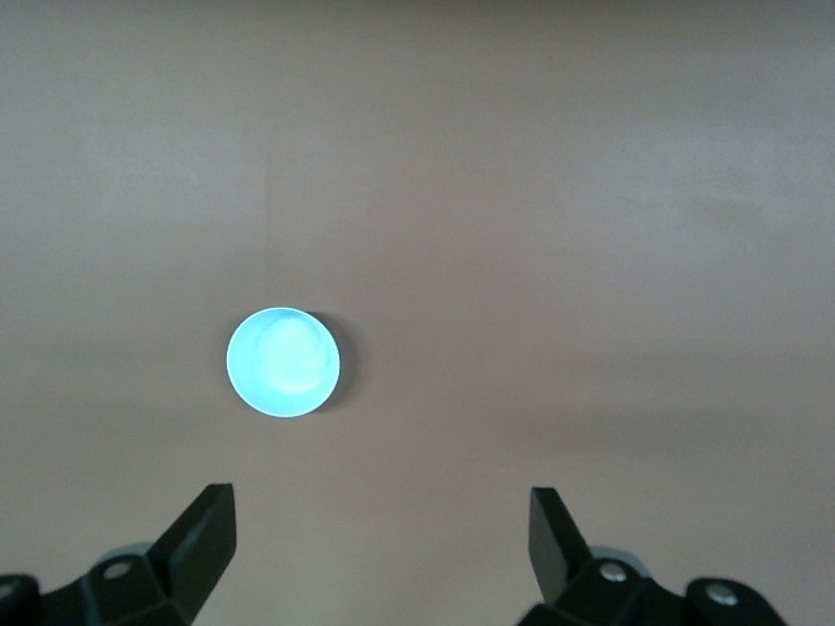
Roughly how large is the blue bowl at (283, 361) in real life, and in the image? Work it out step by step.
True span ≈ 12.1 cm
Edge pixels: (226, 362), (339, 362)
Span in the image = 339 - 226 = 113 px
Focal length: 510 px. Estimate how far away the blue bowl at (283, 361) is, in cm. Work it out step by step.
Distance from the camera = focal length · true span / span in the image = 510 · 12.1 / 113 = 54.6 cm
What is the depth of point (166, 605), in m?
0.091
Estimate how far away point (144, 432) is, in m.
0.588
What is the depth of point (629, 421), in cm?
58.5
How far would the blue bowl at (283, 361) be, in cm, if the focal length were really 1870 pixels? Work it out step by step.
Distance from the camera = focal length · true span / span in the image = 1870 · 12.1 / 113 = 200.2 cm
